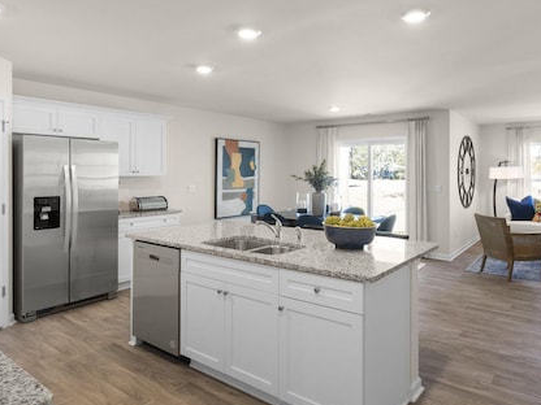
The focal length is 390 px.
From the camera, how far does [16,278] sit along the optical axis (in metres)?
3.93

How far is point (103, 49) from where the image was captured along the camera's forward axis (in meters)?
3.34

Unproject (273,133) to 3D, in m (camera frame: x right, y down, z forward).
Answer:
(0.09, -1.35, 7.63)

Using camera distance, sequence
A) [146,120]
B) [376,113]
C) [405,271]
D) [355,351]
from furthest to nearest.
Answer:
[376,113] > [146,120] > [405,271] > [355,351]

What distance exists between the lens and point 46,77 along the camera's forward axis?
4.31 metres

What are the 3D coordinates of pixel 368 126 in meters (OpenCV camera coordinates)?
(1.76, -1.36, 6.85)

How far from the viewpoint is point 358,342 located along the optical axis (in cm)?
193

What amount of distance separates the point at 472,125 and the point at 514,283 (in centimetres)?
371

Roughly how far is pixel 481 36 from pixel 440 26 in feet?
1.39

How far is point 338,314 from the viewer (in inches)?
78.8

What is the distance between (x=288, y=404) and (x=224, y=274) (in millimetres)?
850

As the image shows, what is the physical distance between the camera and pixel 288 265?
2.19 meters

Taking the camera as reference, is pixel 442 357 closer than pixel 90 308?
Yes

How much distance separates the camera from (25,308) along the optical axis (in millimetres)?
3880

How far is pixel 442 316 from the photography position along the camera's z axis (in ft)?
12.3

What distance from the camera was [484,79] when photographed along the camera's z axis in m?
3.99

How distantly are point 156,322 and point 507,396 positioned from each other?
2.46 m

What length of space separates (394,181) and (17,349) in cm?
567

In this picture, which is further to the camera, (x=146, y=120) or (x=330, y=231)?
(x=146, y=120)

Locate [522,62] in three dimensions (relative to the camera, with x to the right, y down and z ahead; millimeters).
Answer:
(2292, -1272, 3358)

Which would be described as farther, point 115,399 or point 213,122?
point 213,122

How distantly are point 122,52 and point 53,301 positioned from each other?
2466 millimetres

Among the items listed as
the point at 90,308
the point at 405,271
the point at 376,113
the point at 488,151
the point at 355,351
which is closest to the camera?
the point at 355,351
